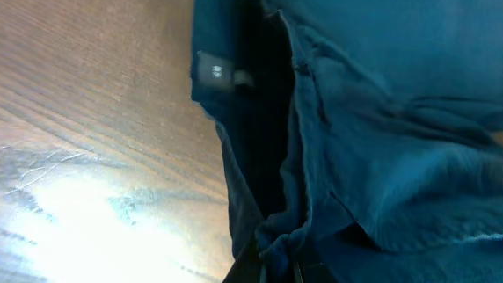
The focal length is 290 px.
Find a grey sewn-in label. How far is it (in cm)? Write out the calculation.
Pixel: (215, 72)
Endpoints: (198, 66), (232, 76)
Size in the image = sqrt((232 - 198)**2 + (76 - 66)**2) = 35 px
Physical size ~ 3.4 cm
Depth = focal length * physical size / size in the image = 290 * 3.4 / 35 = 28.2 cm
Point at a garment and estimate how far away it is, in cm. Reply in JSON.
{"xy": [412, 58], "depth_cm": 36.1}
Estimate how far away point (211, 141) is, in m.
0.276
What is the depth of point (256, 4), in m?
0.288
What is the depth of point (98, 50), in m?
0.239
